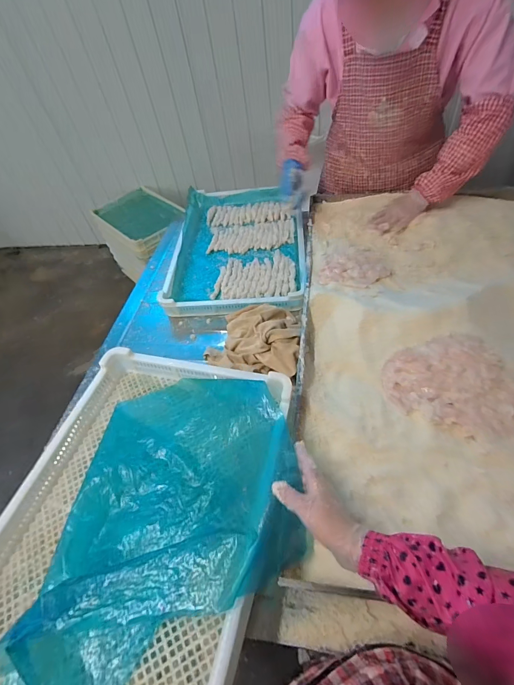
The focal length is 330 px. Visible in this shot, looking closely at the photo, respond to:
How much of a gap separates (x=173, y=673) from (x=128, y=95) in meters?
2.516

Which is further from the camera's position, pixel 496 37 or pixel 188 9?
pixel 188 9

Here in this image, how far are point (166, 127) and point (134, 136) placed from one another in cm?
23.4

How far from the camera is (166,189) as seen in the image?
7.782ft

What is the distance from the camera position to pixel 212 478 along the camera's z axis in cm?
54.7

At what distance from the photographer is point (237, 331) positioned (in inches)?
32.03

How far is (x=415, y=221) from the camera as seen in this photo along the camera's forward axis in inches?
37.63

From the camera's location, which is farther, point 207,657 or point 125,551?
point 125,551

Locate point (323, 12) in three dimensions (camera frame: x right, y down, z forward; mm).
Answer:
(165, -821, 831)

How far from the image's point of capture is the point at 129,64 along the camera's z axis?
6.071 ft

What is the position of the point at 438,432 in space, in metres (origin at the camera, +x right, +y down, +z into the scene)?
(0.321, 0.158, 0.590)

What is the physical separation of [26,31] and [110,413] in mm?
2298

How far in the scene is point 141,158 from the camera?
88.21 inches

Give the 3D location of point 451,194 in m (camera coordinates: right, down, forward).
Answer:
(0.564, -0.428, 0.969)

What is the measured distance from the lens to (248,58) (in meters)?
1.745

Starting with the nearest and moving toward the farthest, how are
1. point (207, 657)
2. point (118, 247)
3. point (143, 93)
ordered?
point (207, 657), point (143, 93), point (118, 247)

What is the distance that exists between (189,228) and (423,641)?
3.772 ft

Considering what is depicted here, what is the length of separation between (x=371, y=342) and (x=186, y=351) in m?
0.438

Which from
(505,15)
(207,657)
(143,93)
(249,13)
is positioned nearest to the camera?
(207,657)

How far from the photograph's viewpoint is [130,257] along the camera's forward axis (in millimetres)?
2444

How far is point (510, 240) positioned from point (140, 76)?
81.12 inches

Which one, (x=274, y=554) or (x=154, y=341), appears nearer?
(x=274, y=554)

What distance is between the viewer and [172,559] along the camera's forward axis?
444mm
